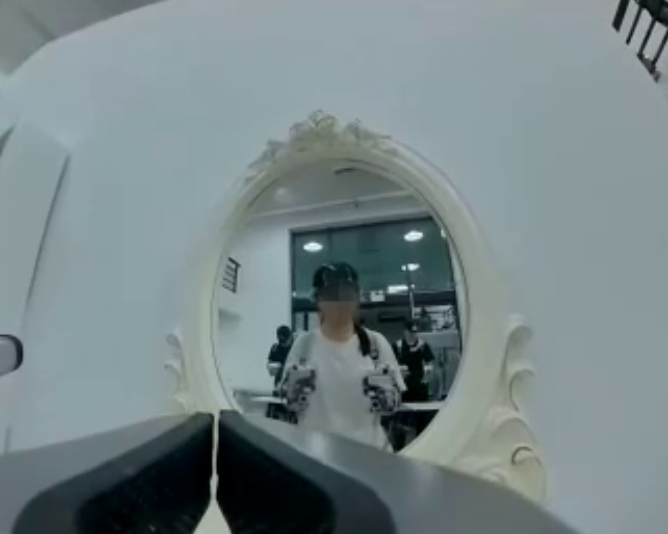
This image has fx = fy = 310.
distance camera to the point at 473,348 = 0.48 metres
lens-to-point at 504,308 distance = 0.47 metres
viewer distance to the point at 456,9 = 0.71 metres
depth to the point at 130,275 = 0.64 metres
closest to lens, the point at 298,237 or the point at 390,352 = the point at 390,352
